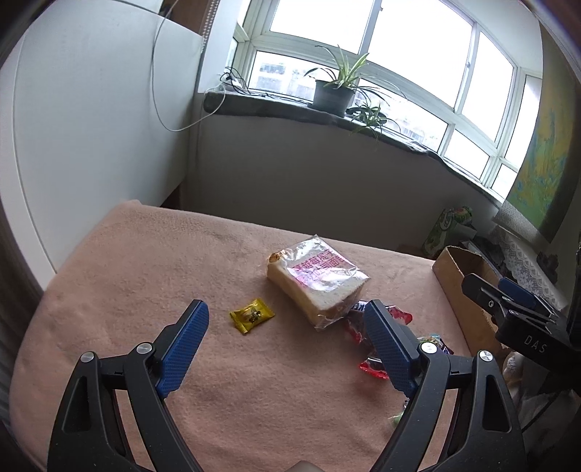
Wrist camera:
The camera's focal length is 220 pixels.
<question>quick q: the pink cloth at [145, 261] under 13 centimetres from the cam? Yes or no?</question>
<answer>no</answer>
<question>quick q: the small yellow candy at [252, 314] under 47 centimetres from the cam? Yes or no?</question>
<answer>yes</answer>
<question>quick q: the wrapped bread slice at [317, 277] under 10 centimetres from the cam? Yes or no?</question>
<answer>no</answer>
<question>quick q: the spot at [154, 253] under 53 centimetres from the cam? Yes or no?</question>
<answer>yes</answer>
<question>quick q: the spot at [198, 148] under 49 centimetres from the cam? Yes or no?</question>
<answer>no</answer>
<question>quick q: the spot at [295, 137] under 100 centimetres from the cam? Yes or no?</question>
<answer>yes</answer>
